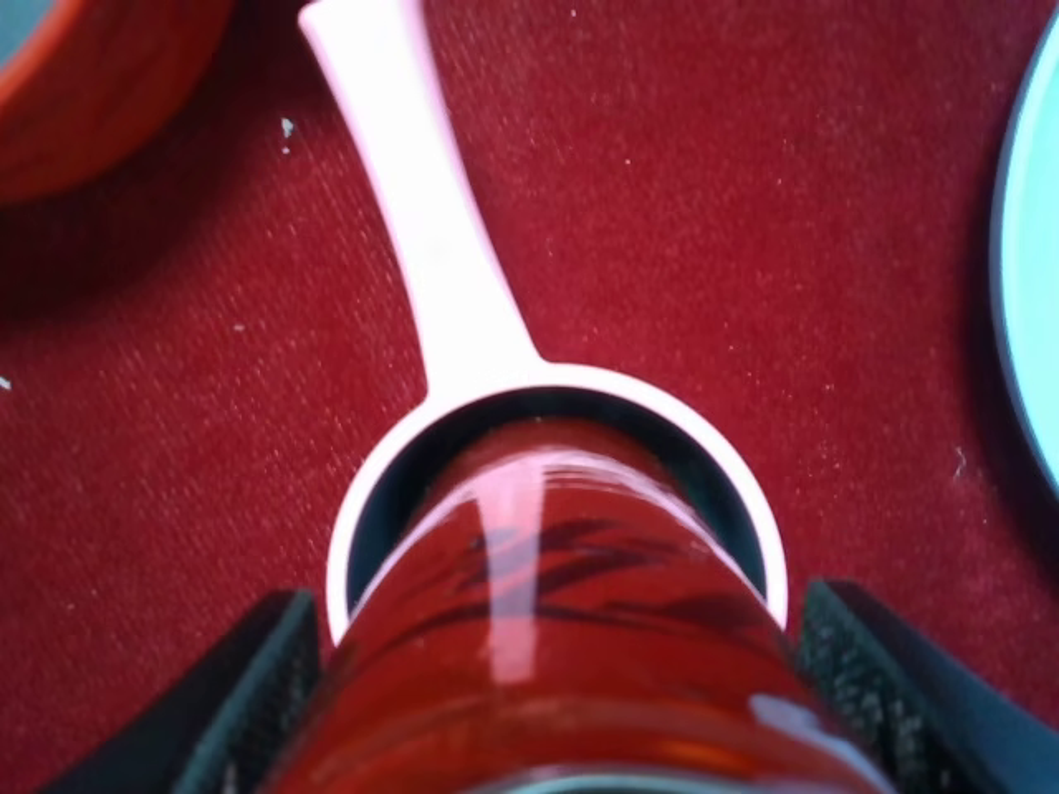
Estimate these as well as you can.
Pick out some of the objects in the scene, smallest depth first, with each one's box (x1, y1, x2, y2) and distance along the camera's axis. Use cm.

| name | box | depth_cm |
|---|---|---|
| orange bowl | [0, 0, 233, 205] | 19.3 |
| light blue plate | [991, 12, 1059, 498] | 20.4 |

